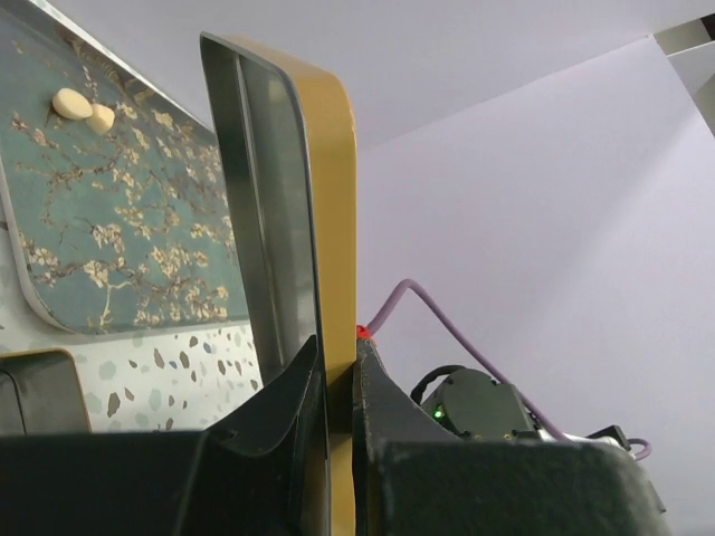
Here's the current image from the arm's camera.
Question: What is the depth value of the spot at (337, 18) (cm)?
Answer: 59.0 cm.

Question: From this vantage point, how far off is the spot at (115, 195) (cm)?
Answer: 42.6 cm.

Question: What's the distance from my viewpoint to the spot at (499, 390) (cm)?
Answer: 28.7 cm.

Question: Is the spot at (523, 29) nearer to the point the photo was taken from than the spot at (70, 222)? Answer yes or no.
Answer: No.

Question: In this picture, how far from the camera is the spot at (27, 418) (cm)?
Answer: 27.6 cm.

Question: Estimate the distance between the camera and the spot at (621, 142). In cm, please.
Answer: 92.3 cm.

